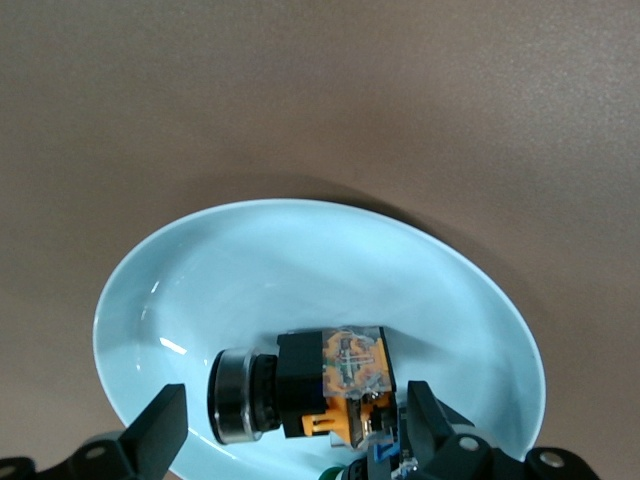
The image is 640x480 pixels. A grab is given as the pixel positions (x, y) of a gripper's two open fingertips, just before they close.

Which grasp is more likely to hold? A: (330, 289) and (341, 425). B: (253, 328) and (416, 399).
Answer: A

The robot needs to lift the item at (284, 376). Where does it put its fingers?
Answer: [[207, 340], [421, 343]]

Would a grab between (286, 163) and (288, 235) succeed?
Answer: Yes

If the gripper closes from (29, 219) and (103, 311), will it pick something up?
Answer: No

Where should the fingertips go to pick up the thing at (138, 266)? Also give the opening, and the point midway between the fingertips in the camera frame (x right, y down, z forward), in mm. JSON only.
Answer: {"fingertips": [[305, 153], [307, 240]], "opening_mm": 32, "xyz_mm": [-6, -15, 133]}

